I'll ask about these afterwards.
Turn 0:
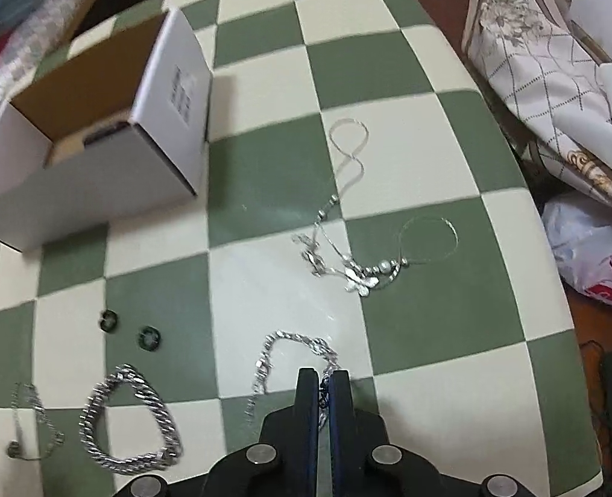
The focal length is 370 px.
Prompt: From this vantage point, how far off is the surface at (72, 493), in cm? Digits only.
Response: 16.2

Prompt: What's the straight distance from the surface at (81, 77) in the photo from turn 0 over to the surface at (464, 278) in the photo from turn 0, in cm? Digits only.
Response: 30.9

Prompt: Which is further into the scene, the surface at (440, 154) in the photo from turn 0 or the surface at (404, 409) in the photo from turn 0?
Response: surface at (440, 154) in the photo from turn 0

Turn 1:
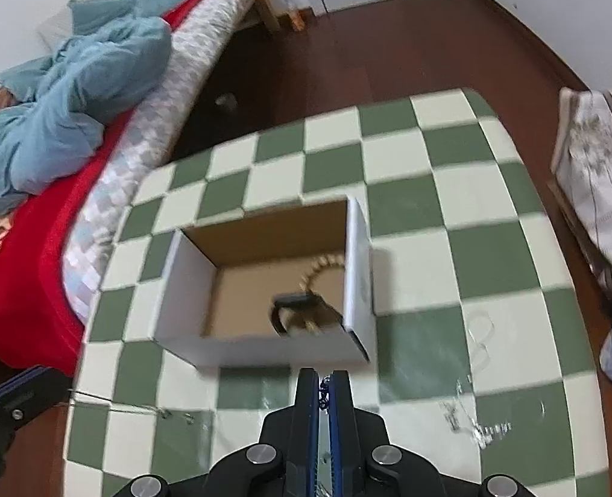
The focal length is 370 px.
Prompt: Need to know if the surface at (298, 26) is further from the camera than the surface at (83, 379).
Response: Yes.

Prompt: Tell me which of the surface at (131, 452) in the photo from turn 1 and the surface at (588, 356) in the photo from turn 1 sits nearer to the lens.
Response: surface at (588, 356) in the photo from turn 1

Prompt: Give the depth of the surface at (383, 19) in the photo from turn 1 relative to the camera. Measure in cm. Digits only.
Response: 173.5

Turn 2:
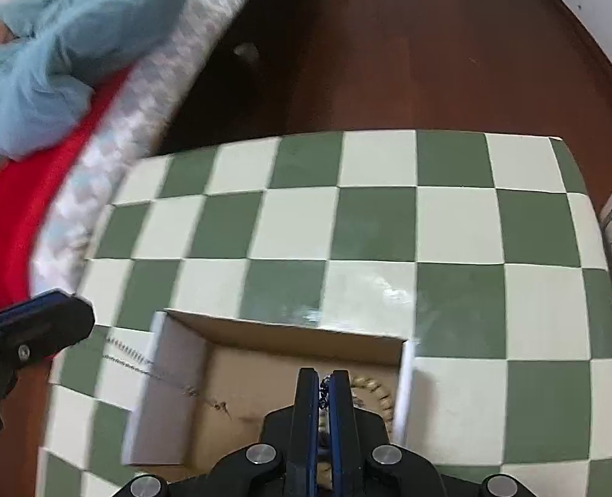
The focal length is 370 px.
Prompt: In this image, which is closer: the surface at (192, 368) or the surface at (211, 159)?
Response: surface at (192, 368)

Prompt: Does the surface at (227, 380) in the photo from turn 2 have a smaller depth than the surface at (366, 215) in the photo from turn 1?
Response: Yes.

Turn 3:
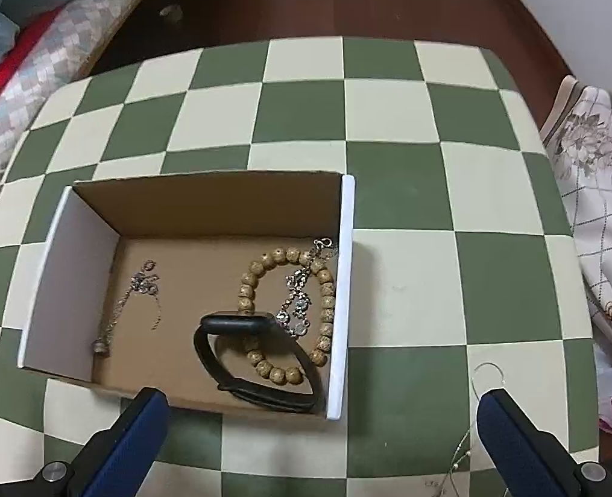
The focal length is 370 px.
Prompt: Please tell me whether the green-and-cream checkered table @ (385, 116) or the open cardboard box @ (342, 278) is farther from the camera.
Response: green-and-cream checkered table

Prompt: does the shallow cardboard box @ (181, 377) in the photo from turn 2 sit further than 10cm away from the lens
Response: Yes.

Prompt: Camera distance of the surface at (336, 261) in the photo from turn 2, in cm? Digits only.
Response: 32.4

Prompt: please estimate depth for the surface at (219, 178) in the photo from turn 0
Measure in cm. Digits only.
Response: 22.3

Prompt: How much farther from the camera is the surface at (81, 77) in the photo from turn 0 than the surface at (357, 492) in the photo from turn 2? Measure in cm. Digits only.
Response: 17.4

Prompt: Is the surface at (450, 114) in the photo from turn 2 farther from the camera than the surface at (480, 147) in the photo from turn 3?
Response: Yes.

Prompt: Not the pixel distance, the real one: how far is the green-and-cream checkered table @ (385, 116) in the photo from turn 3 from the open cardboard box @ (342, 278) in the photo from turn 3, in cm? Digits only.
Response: 19.1

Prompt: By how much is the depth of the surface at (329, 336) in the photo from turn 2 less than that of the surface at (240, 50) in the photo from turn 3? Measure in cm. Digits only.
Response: 13.1

